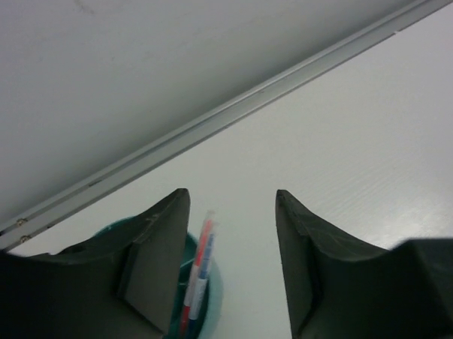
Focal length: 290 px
Fingertips: closer than 10 centimetres to the round teal plastic desk organiser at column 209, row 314? (yes/no)
Answer: no
What lateral offset do the fingertips have to make up to be aligned with the blue pen?
Answer: Close to 3.2 centimetres left.
Along the viewing direction, how far away is the blue pen?
Answer: It's about 26.4 centimetres away.
